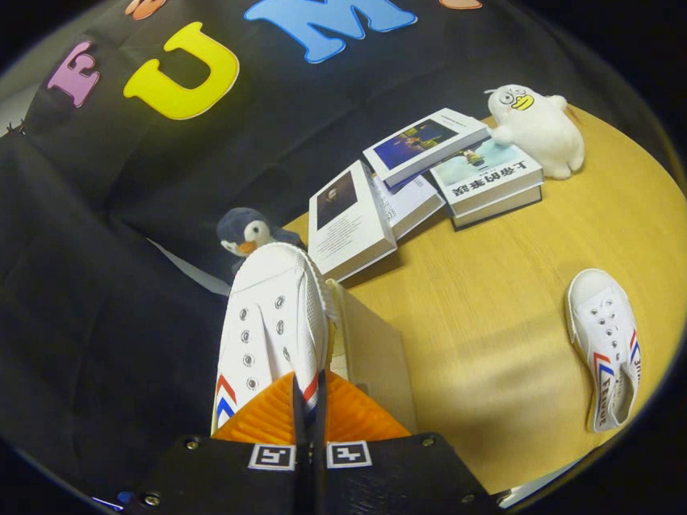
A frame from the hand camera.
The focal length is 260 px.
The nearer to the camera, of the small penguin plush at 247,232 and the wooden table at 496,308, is the wooden table.
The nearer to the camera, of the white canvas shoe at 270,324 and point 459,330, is the white canvas shoe at 270,324.
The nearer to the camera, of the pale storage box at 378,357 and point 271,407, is point 271,407.
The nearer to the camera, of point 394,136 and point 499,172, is point 499,172.
